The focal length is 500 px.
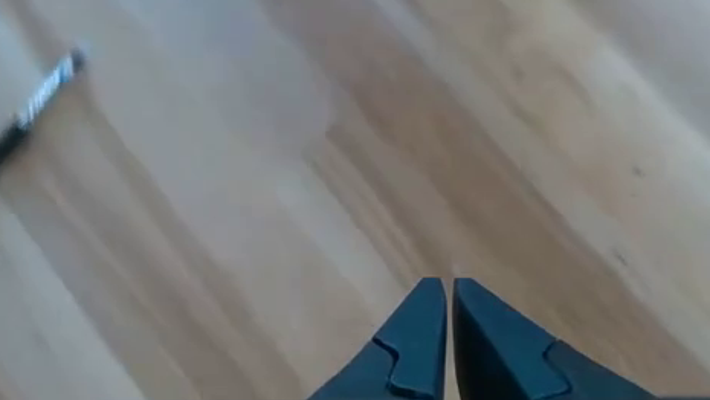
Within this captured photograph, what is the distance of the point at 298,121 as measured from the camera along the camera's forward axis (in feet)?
0.647

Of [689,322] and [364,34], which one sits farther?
[364,34]

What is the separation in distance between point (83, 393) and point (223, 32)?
15.0 cm

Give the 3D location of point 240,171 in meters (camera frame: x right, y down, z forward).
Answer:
(-0.044, -0.011, 0.199)

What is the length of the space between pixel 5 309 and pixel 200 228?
8.5cm

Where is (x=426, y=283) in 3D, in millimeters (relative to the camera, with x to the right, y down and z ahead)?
(15, 17, 100)

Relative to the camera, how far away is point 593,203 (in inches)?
6.79

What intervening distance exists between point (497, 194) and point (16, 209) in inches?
7.52

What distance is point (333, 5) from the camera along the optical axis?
202mm

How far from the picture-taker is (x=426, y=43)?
0.192m

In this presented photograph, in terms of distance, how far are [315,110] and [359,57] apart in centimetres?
2.7

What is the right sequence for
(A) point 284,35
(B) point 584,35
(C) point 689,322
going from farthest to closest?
(A) point 284,35, (B) point 584,35, (C) point 689,322

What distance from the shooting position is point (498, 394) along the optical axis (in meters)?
0.070

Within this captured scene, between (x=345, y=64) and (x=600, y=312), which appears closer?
(x=600, y=312)

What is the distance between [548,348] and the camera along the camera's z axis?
69 millimetres

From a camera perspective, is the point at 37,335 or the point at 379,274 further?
the point at 37,335

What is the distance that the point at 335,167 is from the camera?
0.192m

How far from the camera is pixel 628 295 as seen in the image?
0.166 meters

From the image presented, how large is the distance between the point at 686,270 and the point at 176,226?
0.190 m

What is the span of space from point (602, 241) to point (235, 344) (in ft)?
0.458

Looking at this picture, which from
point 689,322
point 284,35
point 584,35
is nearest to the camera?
point 689,322

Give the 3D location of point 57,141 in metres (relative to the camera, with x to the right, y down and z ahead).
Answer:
(-0.120, -0.024, 0.215)

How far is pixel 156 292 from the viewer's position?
19.8 centimetres
